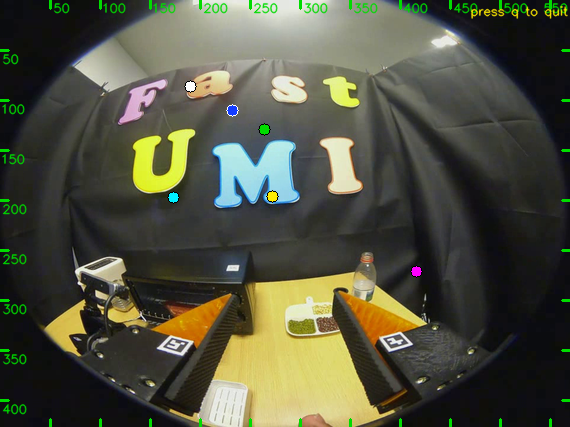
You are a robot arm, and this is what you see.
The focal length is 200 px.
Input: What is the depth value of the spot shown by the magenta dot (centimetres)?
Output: Close to 75.0 cm.
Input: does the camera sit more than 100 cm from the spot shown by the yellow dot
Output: No
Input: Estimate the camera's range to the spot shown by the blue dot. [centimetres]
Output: Looks like 71.2 cm.
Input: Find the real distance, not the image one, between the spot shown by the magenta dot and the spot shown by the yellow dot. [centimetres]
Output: approx 81.5 cm
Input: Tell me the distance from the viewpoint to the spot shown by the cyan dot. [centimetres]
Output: I'd estimate 67.3 cm.
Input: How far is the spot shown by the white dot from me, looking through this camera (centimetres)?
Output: The depth is 68.0 cm.
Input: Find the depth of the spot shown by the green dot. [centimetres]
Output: Roughly 72.7 cm.
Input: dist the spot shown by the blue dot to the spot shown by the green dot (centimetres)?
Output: About 19.4 cm apart.
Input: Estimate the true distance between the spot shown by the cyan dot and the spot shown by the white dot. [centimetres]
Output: My estimate is 67.3 cm.
